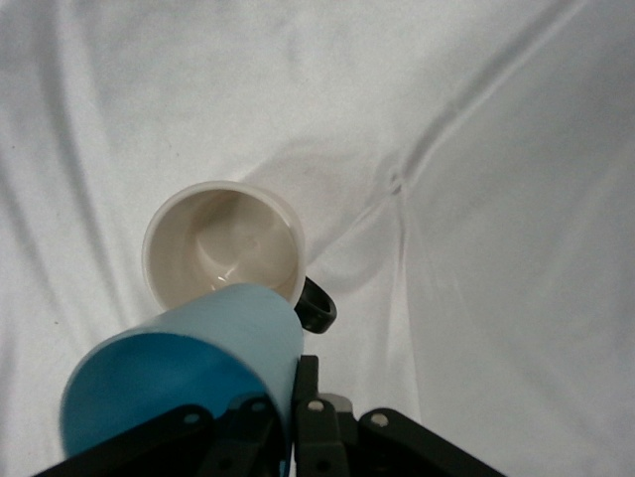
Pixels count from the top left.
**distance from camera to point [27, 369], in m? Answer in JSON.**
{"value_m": 0.325}

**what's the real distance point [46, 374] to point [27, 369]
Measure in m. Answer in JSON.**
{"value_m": 0.016}

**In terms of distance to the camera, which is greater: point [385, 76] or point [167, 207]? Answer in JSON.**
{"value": "point [385, 76]"}

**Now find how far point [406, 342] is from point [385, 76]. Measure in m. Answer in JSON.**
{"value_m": 0.210}

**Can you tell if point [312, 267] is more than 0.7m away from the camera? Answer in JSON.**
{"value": false}

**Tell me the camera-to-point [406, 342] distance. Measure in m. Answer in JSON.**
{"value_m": 0.318}

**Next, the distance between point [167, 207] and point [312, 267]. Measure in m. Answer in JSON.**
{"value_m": 0.128}

